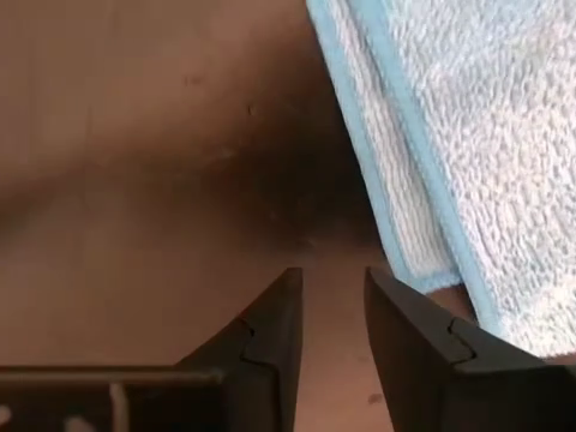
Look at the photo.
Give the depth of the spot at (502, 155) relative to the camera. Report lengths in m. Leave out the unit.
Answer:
0.110
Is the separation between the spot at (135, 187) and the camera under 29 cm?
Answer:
yes
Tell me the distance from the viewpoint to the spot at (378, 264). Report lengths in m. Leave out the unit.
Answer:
0.125
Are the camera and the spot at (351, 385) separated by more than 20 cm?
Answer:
no
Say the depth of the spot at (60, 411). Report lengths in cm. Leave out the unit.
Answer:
3.6
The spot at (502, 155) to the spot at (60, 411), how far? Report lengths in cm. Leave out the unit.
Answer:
11.7
